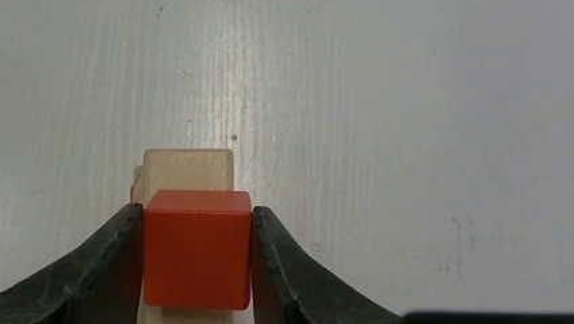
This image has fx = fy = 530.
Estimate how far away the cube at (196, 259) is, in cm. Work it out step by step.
True size ~ 3.3 cm
Edge pixels: (196, 306), (198, 191)
Size in pixels = sqrt((198 - 196)**2 + (306 - 191)**2) = 115 px
Distance = focal length * true size / size in pixels = 530 * 3.3 / 115 = 15.2 cm
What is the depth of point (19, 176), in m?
0.248
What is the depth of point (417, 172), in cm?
25.1
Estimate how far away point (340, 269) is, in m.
0.238
